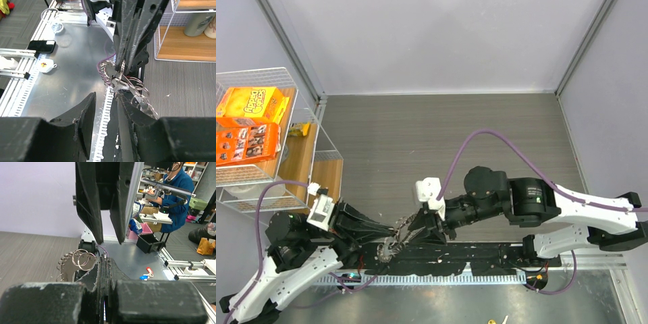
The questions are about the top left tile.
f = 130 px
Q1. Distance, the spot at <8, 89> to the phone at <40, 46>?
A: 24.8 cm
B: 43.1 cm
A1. A: 24.8 cm

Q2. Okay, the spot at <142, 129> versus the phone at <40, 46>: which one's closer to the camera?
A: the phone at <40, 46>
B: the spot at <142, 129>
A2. B: the spot at <142, 129>

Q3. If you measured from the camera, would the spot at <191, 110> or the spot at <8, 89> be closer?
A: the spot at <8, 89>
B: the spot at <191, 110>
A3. B: the spot at <191, 110>

